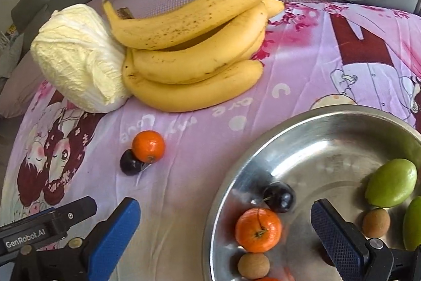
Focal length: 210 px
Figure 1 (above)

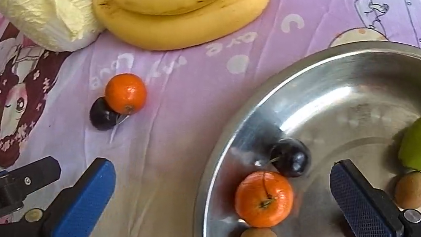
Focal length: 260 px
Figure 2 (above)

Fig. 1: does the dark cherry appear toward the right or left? Right
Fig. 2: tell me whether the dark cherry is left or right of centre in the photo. Right
